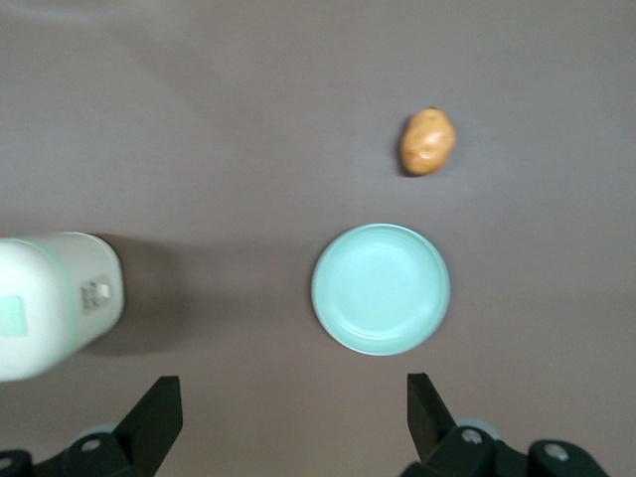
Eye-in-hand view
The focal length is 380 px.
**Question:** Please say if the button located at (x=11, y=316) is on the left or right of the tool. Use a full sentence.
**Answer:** In the photo, the button located at (x=11, y=316) is found to the left of the gripper.

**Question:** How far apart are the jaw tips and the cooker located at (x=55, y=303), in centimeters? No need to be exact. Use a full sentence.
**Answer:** From the end effector fingertips to the cooker located at (x=55, y=303) it is 40 cm.

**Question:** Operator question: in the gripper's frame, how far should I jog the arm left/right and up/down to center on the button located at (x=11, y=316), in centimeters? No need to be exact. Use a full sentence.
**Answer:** To center the button located at (x=11, y=316) on the tool axis, the gripper moves 33 cm left and 6 cm down.

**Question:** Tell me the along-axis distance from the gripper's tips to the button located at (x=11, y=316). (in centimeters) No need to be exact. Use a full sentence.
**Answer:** The button located at (x=11, y=316) lies ahead of the gripper tips, along the gripper axis, by 25 cm.

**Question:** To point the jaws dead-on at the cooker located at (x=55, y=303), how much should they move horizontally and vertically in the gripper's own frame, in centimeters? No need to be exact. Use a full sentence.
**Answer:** The sideways and vertical offset from the gripper's axis to the cooker located at (x=55, y=303) is 29 cm left and 5 cm down.

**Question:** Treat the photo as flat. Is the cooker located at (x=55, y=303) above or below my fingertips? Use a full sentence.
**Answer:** The cooker located at (x=55, y=303) appears above the fingertips in the photo.

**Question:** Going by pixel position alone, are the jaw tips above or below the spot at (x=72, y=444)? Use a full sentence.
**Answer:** The jaw tips appear above the spot at (x=72, y=444) in the image.

